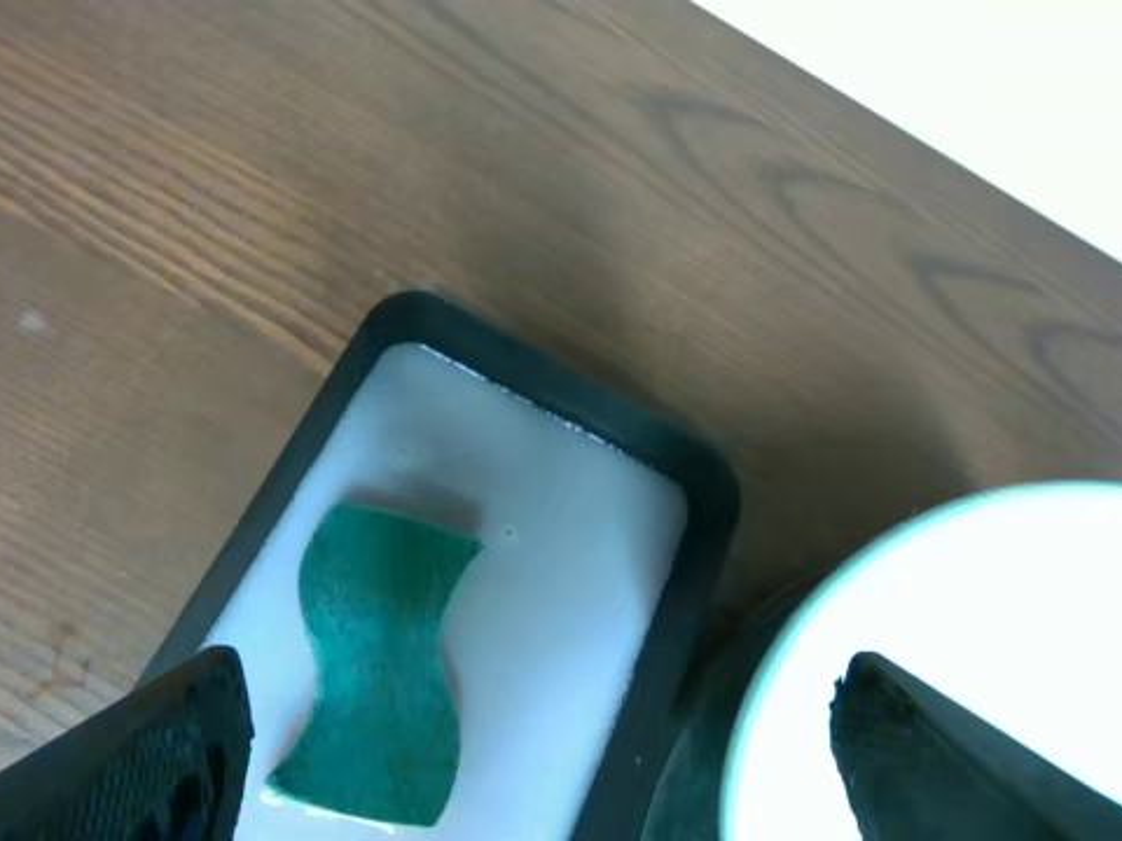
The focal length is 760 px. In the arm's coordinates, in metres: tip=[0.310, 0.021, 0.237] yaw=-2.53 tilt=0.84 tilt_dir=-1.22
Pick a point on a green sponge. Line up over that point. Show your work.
Green sponge: at (368, 767)
Spot straight below the gripper: (376, 692)
Offset right in the picture: about -0.002 m
Offset up in the picture: about -0.027 m
Picture right, in the arm's axes = (cos(yaw), sin(yaw)) = (cos(-2.53), sin(-2.53)) = (-0.819, -0.574)
Picture up, in the arm's axes = (-sin(yaw), cos(yaw)) = (0.574, -0.819)
Move = offset right * picture right + offset up * picture up = -0.002 * (-0.819, -0.574) + (-0.027) * (0.574, -0.819) = (-0.014, 0.023) m
Goal = tip + move = (0.310, 0.021) + (-0.014, 0.023) = (0.296, 0.044) m
Length of the move = sqrt((-0.014)^2 + 0.023^2) = 0.027 m
Lined up already (within 0.02 m)? 0.027 >= 0.02, so no
